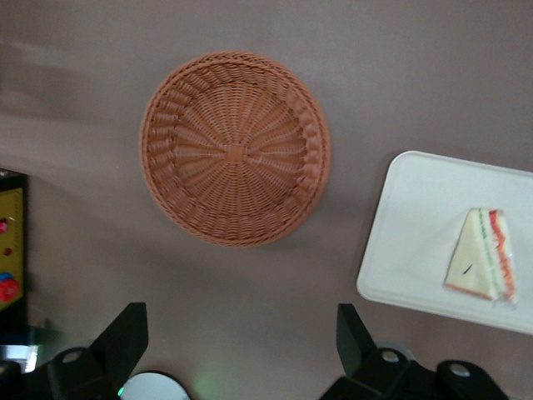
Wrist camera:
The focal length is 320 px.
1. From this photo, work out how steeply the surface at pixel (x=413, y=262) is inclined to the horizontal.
0°
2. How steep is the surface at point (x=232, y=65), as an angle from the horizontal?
63°
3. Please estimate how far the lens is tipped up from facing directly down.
15°
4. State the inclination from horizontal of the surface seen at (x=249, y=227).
47°
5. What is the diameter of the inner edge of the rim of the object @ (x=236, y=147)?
27.5 cm
